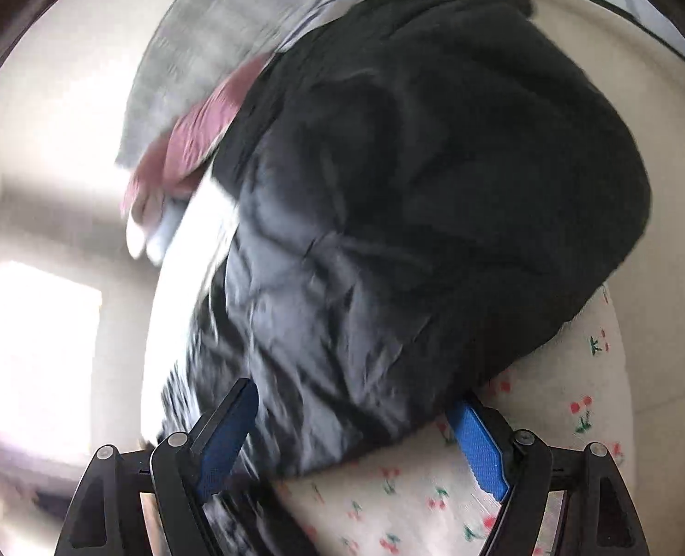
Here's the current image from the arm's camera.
What's the length of the vector from the spot at (162, 333) to the spot at (225, 452) (metres)?
Around 0.974m.
What's the length of the vector from the bed sheet at (396, 511) to the spot at (153, 459) (metres)?
Around 0.100m.
What's the length of the vector from the spot at (482, 486) to the spot at (325, 447) (metres)?
Around 0.078m.
What's the length of the vector from the spot at (451, 523) to the spot at (492, 313) (metres)?
Around 0.083m.
From the camera's point of view, is the spot at (162, 333) or the bed sheet at (396, 511) farther away?
The spot at (162, 333).
Need depth of the spot at (153, 459) from the camera. I need it in metres.
Around 0.051m.
how far away is the spot at (492, 313) from the camera in this shot
I need it in metres.
Around 0.082m.
What's the distance to the spot at (325, 447) from the camera position (metres)?
Around 0.116m.
